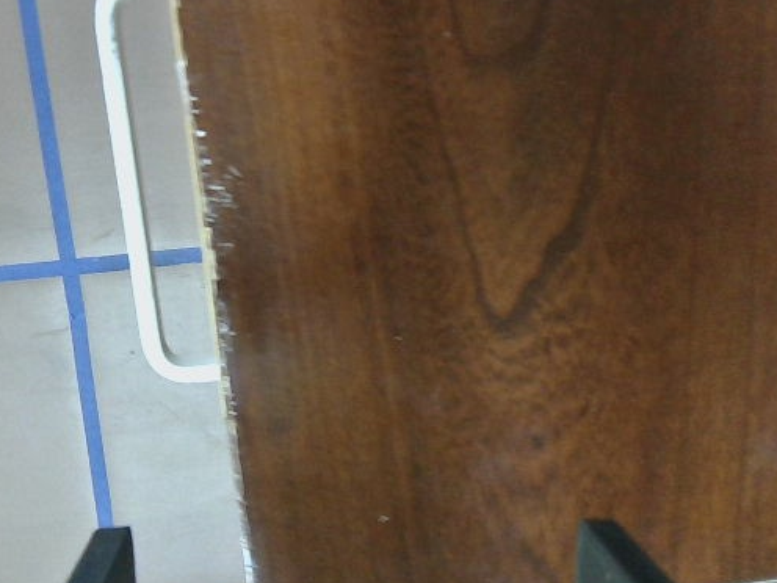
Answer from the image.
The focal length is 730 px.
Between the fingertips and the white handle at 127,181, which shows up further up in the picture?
the white handle at 127,181
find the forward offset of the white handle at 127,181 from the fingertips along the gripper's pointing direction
29.5 cm
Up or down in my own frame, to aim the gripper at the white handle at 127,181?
up
